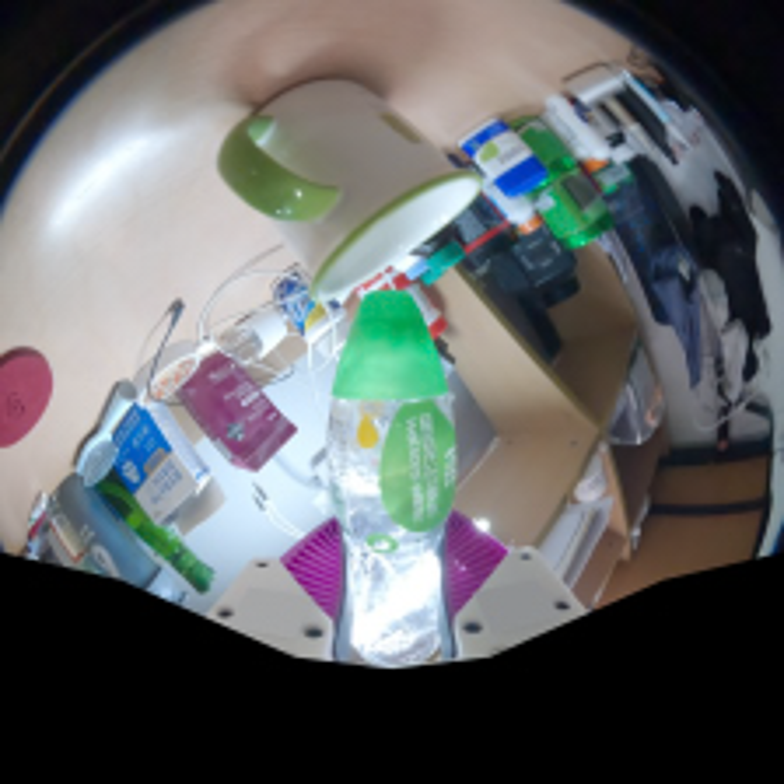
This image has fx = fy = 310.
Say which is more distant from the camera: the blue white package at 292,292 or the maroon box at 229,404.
The maroon box.
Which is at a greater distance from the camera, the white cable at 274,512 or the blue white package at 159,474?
The white cable.
